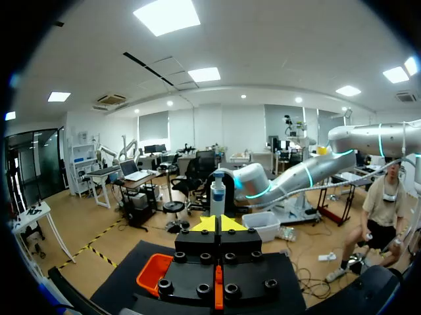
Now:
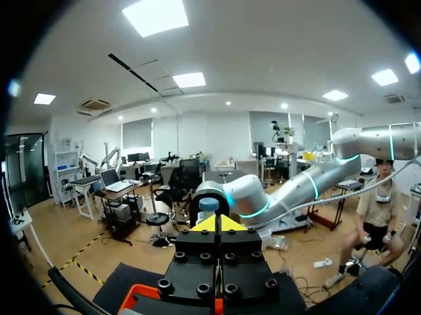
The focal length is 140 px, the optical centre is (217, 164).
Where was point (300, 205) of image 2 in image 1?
[296, 190]
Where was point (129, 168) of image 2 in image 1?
[146, 160]
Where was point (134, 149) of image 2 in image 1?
[151, 141]
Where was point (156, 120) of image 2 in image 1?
[173, 113]
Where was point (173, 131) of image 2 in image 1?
[189, 123]
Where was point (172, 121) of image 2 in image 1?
[188, 114]
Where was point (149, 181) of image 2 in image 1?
[166, 171]
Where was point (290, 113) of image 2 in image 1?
[305, 107]
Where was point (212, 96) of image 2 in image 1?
[227, 90]
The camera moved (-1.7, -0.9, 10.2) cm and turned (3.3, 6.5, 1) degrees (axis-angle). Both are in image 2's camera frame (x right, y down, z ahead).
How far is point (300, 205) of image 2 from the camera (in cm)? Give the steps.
Match in image 1: (296, 190)
Lens distortion: too large to triangulate
Estimated depth ~ 33.7 cm
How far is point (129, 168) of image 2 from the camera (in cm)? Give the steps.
Match in image 1: (146, 160)
Lens distortion: too large to triangulate
Estimated depth ~ 437.1 cm
